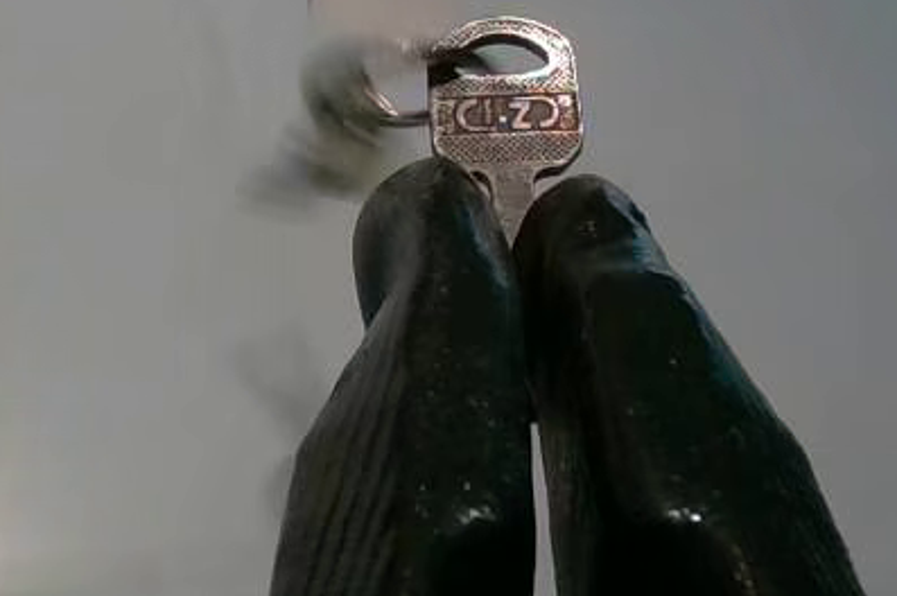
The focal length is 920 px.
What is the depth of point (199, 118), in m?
0.20
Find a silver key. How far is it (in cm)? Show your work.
Location: (509, 127)
Edge pixels: (431, 137), (582, 121)
Apparent span = sqrt((582 - 431)^2 + (137 - 121)^2) = 152 px
Physical span ≈ 1.8 cm
Depth = focal length * physical span / apparent span = 920 * 1.8 / 152 = 10.9 cm
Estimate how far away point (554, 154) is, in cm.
10.9
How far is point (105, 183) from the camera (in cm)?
17.5
